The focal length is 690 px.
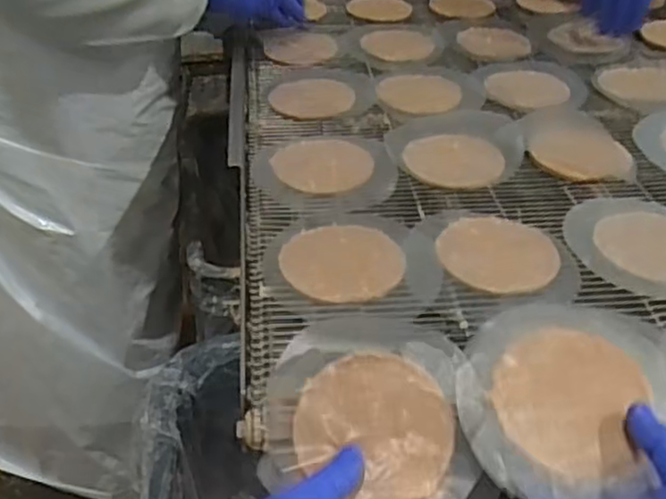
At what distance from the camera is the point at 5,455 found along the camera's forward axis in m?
0.981

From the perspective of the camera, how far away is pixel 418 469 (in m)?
0.370

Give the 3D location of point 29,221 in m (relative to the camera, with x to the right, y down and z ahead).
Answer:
(-0.326, -0.030, 0.737)

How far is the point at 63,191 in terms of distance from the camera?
2.377 ft

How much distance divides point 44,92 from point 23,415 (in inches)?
17.89

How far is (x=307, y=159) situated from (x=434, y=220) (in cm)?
13.3

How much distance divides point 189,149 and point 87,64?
1.284 ft

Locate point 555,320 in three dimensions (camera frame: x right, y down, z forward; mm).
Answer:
(133, 42, 410)

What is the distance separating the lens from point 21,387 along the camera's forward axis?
34.71 inches

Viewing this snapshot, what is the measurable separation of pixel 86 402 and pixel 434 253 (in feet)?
1.913

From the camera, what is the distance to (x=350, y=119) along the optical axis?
69.1 centimetres

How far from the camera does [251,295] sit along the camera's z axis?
46.3 centimetres

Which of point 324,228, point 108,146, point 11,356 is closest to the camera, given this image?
point 324,228

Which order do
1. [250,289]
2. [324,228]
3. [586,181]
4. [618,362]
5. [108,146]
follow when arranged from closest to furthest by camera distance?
[618,362]
[250,289]
[324,228]
[586,181]
[108,146]

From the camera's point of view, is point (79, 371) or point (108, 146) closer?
point (108, 146)

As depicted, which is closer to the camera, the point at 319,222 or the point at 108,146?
the point at 319,222

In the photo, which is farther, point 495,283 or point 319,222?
point 319,222

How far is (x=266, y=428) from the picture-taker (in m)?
0.379

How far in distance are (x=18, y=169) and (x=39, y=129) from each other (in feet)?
0.187

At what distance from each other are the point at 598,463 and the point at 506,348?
0.250 feet

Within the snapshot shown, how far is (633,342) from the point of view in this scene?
1.331ft

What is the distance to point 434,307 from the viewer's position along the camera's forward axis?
450 mm

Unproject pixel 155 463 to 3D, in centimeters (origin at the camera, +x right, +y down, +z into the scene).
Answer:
(-14.5, 17.4, 55.9)
